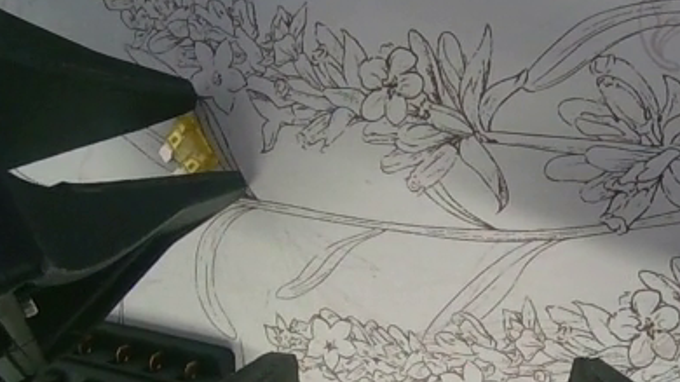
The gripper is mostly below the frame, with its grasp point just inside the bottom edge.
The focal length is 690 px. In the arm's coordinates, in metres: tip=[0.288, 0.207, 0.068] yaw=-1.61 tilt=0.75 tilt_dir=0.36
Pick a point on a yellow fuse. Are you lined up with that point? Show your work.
Yellow fuse: pixel (187, 145)
Where the gripper would land if it went straight down: (494, 309)
Offset right in the image: about -0.107 m
Offset up in the image: about 0.048 m
Image right, in the arm's axes = (cos(yaw), sin(yaw)) = (cos(-1.61), sin(-1.61)) = (-0.039, -0.999)
Image up, in the arm's axes = (-sin(yaw), cos(yaw)) = (0.999, -0.039)
Move = offset right * image right + offset up * image up = -0.107 * (-0.039, -0.999) + 0.048 * (0.999, -0.039) = (0.052, 0.105) m
New position = tip + move = (0.288, 0.207) + (0.052, 0.105) = (0.340, 0.312) m
Length of the move = sqrt(0.052^2 + 0.105^2) = 0.117 m
Lined up (within 0.02 m)? 0.117 >= 0.02, so no
